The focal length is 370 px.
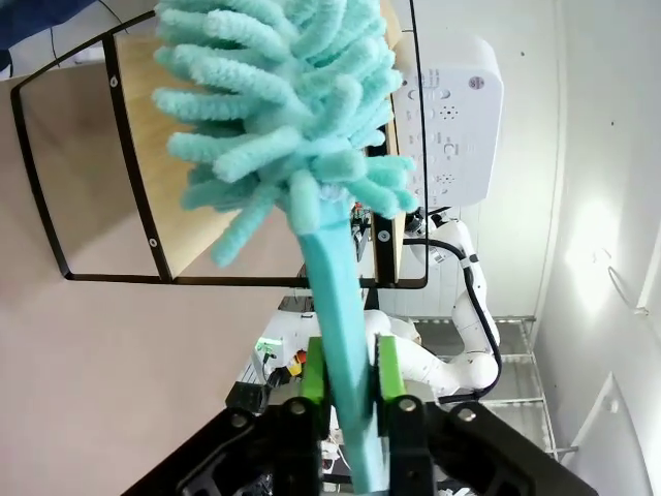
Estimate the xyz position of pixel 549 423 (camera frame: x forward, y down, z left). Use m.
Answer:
(3.056, 1.706, -2.205)

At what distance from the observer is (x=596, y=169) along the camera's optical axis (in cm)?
256.3

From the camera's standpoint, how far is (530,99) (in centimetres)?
310.7

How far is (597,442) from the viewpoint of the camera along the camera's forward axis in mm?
2198

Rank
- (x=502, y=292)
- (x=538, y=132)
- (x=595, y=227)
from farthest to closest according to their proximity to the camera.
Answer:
(x=502, y=292)
(x=538, y=132)
(x=595, y=227)

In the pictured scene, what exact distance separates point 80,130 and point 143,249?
0.182 m

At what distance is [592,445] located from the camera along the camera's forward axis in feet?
7.444

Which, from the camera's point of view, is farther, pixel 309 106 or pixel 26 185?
pixel 26 185

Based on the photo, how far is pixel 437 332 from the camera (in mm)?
4487

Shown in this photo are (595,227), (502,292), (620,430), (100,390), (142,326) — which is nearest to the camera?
(100,390)

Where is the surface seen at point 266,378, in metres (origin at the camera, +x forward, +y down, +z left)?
(1.155, 0.404, 0.207)

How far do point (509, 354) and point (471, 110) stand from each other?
4.377 m

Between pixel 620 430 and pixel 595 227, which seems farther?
pixel 595 227

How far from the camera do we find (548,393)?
11.589 ft

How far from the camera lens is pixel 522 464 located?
0.231 ft

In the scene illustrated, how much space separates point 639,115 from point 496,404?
2.967 m

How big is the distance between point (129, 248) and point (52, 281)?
0.131m

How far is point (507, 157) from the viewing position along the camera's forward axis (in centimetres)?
344.0

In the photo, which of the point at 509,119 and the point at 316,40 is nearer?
the point at 316,40

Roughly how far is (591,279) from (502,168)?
1.437 meters

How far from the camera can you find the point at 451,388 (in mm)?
971

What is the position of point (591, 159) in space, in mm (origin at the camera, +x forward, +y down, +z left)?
(2641, -818, -2265)

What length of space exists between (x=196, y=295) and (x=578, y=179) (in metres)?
3.530
